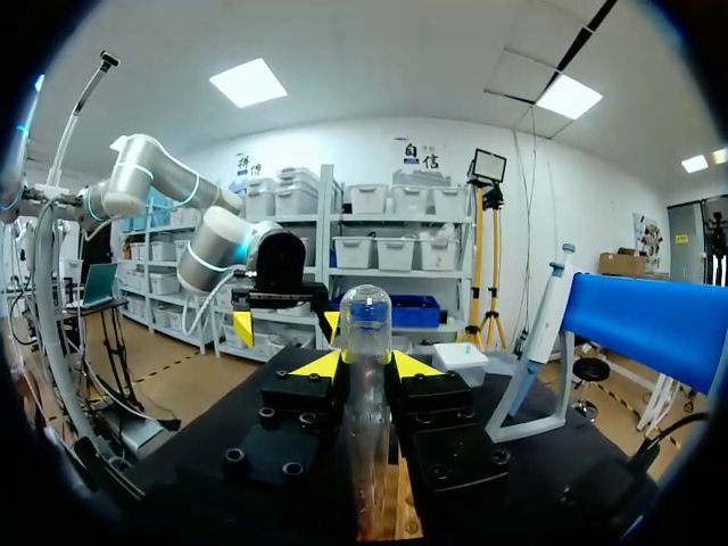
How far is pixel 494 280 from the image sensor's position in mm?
1816

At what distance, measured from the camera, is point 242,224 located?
1.409 ft

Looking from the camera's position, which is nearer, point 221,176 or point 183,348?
point 183,348

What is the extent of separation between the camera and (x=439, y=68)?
56.88 inches

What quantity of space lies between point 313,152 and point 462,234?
177.7 centimetres

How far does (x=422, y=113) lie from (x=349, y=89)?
839 millimetres

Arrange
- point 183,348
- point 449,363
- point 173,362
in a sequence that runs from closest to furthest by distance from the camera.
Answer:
point 449,363 → point 173,362 → point 183,348

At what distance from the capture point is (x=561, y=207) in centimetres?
208.7

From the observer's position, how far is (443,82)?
162.0cm

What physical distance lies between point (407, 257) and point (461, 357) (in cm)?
125.8

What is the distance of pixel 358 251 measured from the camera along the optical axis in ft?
5.814

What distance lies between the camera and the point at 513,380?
0.266 m

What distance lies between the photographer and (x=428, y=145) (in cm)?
226.0

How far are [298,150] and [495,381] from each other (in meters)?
2.731

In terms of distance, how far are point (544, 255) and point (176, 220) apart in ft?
13.533

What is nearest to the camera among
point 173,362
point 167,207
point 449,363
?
point 449,363

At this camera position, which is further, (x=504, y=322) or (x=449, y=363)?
(x=504, y=322)

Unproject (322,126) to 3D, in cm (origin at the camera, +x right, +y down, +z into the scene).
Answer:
(-52.8, -158.3, 238.0)

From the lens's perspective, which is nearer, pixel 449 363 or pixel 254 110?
pixel 449 363

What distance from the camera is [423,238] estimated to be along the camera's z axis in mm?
1699

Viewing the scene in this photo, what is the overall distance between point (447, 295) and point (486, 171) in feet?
4.101

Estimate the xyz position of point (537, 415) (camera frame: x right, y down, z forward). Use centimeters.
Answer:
(31.0, 27.7, 29.3)

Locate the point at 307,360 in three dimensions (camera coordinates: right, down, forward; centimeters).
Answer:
(-16.8, 26.0, 61.0)
